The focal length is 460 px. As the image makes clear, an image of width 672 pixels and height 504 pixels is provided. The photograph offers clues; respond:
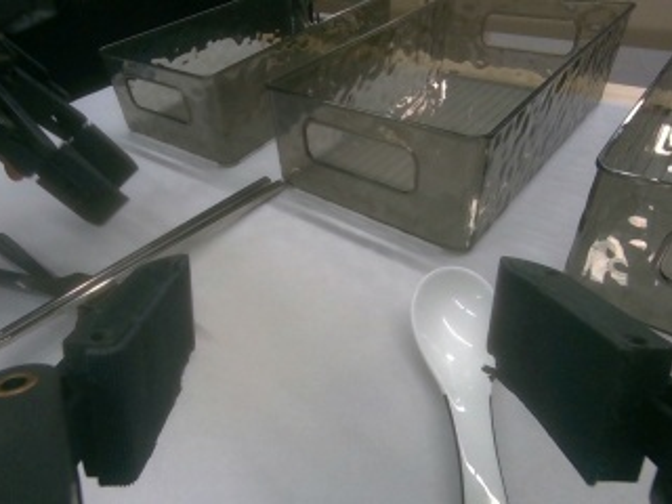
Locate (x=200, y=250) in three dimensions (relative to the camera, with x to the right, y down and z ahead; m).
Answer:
(-0.089, -0.001, 0.293)

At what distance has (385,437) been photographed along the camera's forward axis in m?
0.20

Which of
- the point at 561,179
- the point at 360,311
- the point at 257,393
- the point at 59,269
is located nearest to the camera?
the point at 257,393

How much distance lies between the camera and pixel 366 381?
0.22m

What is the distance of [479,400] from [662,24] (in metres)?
1.20

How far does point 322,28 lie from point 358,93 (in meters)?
0.07

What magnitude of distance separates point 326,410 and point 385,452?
0.102 feet

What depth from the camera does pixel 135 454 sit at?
2.64 inches

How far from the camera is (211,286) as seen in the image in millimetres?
268

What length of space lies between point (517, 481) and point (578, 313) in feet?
0.42

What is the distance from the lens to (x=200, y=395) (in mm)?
212

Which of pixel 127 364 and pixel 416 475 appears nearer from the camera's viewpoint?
pixel 127 364

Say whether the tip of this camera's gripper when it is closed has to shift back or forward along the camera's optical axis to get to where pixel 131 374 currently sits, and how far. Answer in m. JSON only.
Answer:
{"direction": "back", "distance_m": 0.048}

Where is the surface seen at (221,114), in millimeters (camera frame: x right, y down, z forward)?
(-88, -105, 342)

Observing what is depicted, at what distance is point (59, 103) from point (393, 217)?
0.21 metres

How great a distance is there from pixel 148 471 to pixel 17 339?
11.8cm

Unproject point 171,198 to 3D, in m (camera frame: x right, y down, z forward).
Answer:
(-0.127, -0.041, 0.343)

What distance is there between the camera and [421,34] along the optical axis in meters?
0.43

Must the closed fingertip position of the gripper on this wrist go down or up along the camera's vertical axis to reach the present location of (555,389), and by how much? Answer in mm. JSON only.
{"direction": "down", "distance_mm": 18}

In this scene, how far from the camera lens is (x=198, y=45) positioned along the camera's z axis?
472mm

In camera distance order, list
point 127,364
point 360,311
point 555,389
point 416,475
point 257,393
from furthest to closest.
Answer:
point 360,311 → point 257,393 → point 416,475 → point 555,389 → point 127,364

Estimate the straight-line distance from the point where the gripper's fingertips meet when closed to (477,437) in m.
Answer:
0.11

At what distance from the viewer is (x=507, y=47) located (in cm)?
44.2

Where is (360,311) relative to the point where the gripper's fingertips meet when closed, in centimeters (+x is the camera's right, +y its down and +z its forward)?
(1.3, 2.6, 13.5)

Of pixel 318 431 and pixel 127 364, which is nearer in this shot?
pixel 127 364

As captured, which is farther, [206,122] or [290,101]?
[206,122]

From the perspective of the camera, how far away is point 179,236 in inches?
11.46
